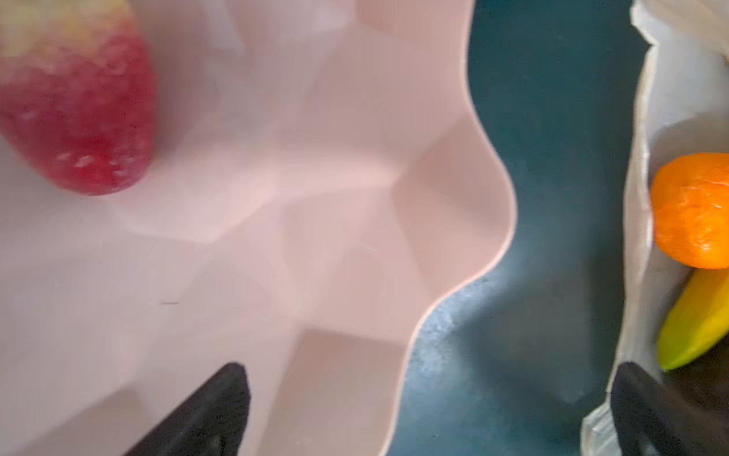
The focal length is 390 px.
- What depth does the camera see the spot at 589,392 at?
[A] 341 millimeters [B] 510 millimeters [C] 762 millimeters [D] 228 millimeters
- [D]
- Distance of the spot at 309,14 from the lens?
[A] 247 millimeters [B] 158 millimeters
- [B]
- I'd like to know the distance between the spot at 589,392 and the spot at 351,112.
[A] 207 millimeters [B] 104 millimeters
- [A]
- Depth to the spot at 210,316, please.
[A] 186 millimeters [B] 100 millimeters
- [A]
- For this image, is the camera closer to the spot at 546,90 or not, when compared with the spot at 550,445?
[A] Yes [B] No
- [A]
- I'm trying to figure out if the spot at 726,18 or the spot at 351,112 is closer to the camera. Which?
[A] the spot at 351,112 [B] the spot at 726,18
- [B]
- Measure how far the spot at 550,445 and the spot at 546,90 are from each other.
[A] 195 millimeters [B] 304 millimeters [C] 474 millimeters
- [A]
